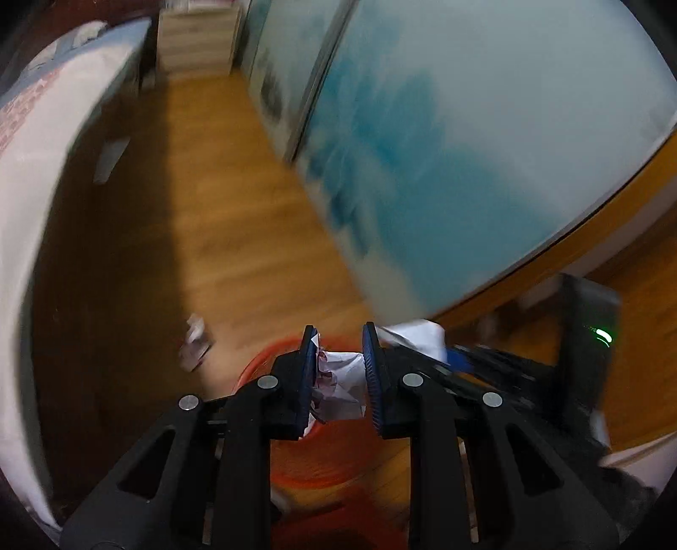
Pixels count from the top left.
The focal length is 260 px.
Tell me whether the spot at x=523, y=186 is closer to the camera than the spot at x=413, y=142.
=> Yes.
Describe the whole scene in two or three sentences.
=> A black gripper holds a crumpled whitish piece above a red, round container on a wooden floor. A bed with pale bedding runs along the left side, and large panels with a blue design stand on the right. Some small scraps lie on the floor.
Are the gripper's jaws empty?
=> No, the jaws are holding a crumpled whitish piece.
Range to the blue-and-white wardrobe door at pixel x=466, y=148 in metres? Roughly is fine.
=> 0.38 meters.
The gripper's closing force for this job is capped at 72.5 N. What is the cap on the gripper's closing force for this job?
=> The closing force is capped at 72.5 N.
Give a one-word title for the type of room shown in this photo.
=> Bedroom
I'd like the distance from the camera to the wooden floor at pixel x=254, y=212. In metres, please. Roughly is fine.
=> 0.81 meters.
